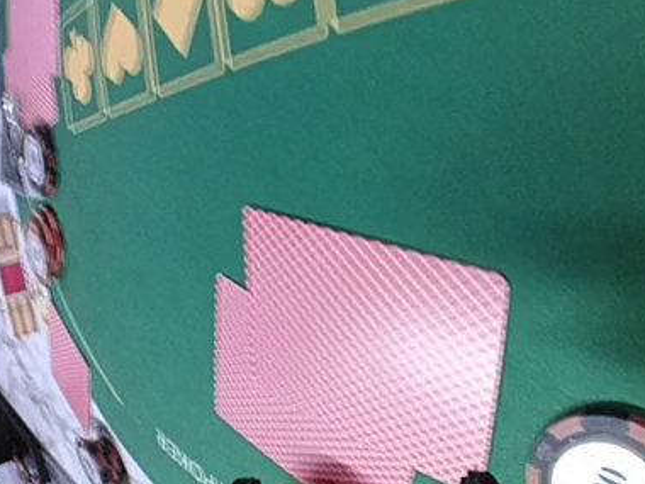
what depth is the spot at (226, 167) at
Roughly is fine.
Roughly 183 mm

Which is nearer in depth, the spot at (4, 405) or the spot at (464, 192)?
The spot at (464, 192)

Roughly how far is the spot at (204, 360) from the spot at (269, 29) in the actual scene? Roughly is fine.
Roughly 127 mm

